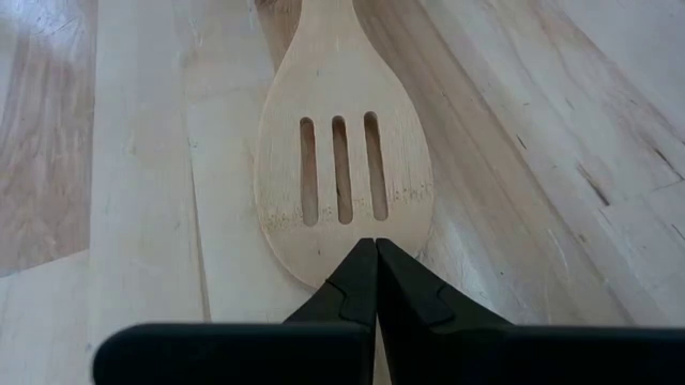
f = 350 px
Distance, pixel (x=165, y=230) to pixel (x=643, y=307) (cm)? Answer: The straight-line distance between pixel (x=165, y=230) and pixel (x=643, y=307) is 14.0cm.
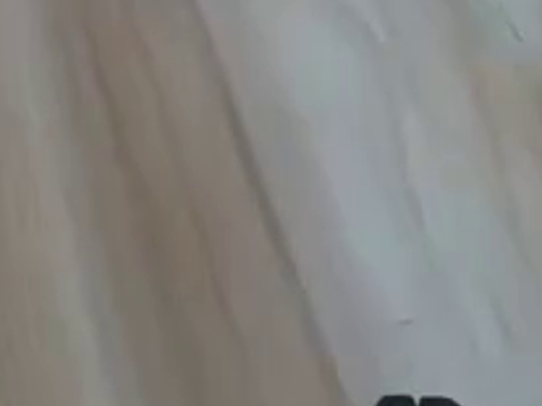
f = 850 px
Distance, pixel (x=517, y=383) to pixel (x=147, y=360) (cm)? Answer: The straight-line distance between pixel (x=517, y=383) and pixel (x=147, y=360) is 5.8cm.
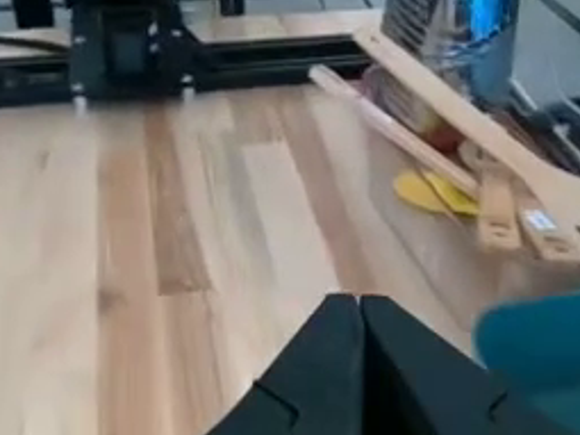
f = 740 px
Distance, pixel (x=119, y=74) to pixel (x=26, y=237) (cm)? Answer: The straight-line distance between pixel (x=119, y=74) and pixel (x=26, y=237) is 22.7cm.
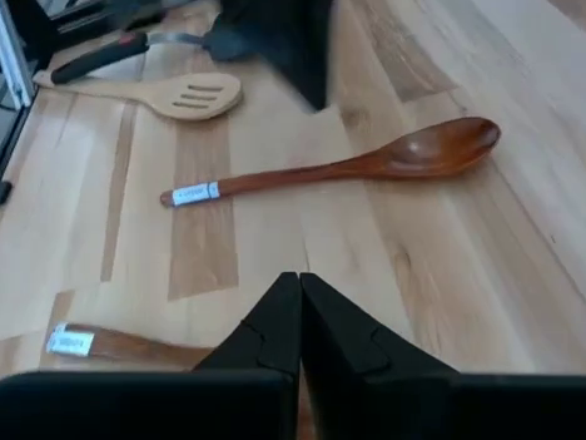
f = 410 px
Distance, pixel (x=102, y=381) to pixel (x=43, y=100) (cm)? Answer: The straight-line distance between pixel (x=102, y=381) and pixel (x=43, y=100) is 50.5cm.
